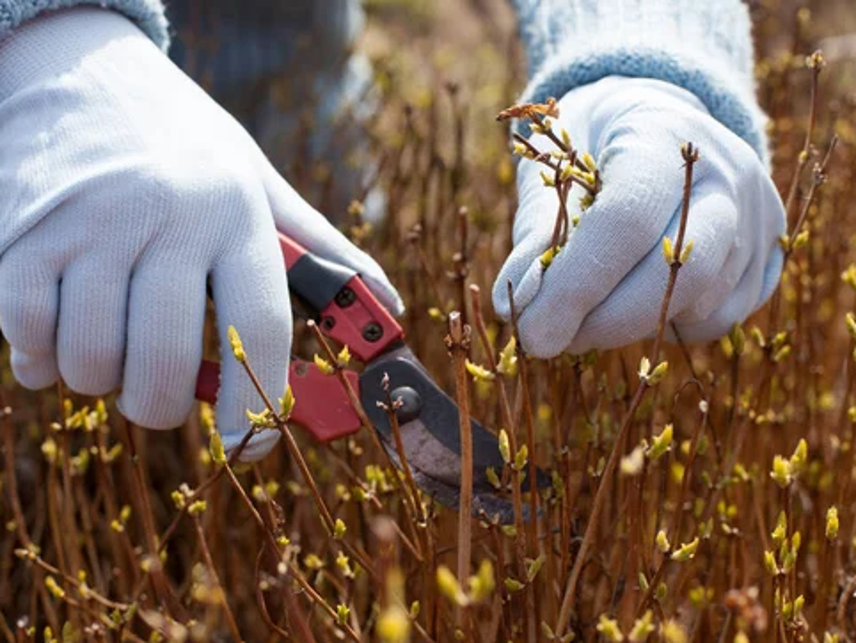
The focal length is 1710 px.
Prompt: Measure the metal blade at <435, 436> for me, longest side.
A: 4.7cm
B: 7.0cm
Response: B

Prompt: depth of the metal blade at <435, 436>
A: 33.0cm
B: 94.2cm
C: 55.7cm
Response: C

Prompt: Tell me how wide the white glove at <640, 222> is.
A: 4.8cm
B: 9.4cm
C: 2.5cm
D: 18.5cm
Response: B

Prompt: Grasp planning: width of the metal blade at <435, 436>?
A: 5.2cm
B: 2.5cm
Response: B

